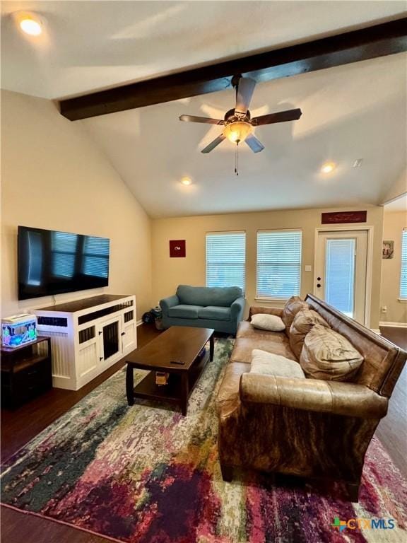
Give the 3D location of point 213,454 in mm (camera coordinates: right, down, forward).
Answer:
(74, 1322, 1655)

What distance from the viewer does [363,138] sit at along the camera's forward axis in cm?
316

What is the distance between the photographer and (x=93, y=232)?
3643 millimetres

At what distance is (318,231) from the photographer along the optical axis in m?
4.61

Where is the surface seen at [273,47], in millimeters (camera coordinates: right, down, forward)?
(636, -2029, 2068)

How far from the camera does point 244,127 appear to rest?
2145 mm

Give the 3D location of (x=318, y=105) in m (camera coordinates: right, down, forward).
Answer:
(1.39, -2.00, 2.77)

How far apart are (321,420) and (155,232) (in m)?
4.93

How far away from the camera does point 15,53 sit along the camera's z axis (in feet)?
6.14

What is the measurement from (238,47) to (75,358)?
3.39 metres

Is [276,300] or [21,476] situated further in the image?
[276,300]

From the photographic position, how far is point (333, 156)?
11.4ft

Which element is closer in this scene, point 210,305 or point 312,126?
point 312,126

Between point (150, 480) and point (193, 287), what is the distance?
3648 millimetres

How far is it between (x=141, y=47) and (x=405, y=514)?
3669mm

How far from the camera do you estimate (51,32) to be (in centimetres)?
169

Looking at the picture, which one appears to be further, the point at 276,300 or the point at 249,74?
the point at 276,300

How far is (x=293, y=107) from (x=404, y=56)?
1029 mm

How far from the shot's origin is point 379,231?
14.1 feet

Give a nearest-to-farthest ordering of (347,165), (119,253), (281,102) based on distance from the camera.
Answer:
(281,102) → (347,165) → (119,253)

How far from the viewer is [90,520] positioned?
1.24 meters

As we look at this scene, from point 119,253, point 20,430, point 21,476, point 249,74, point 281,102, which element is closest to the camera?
point 21,476

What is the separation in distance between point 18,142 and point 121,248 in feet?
7.03
